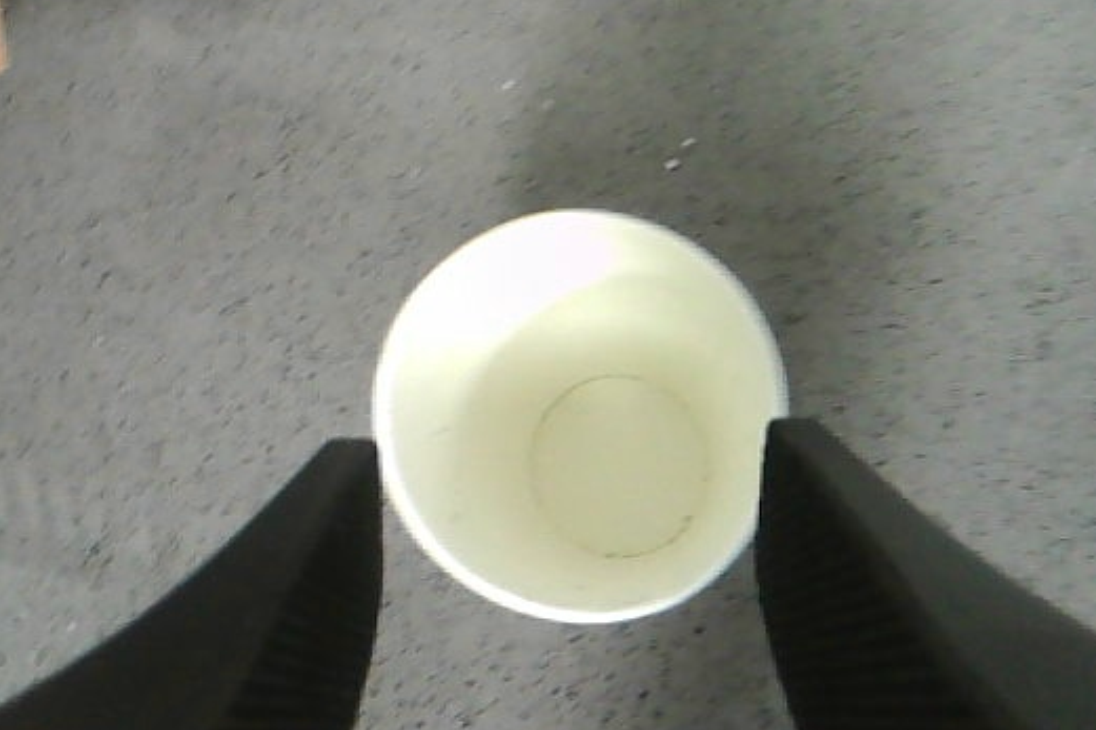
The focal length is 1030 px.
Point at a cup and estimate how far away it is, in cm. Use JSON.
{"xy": [581, 375], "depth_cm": 33.9}
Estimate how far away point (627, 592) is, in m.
0.239
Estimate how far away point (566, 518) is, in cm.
33.5
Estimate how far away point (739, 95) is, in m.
0.381
